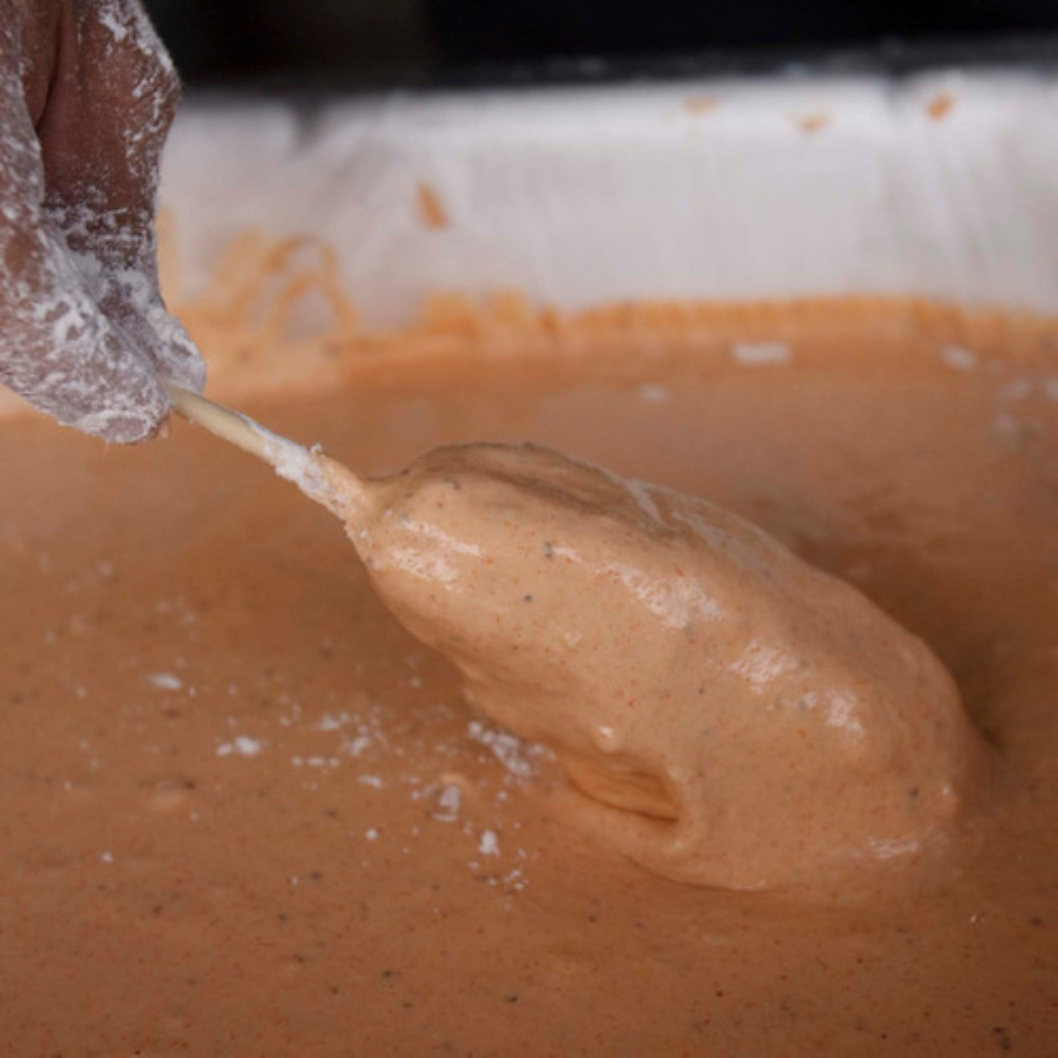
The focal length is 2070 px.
The wooden skewer measures 0.6cm across.
The range from the camera to the wooden skewer is 36.6cm.
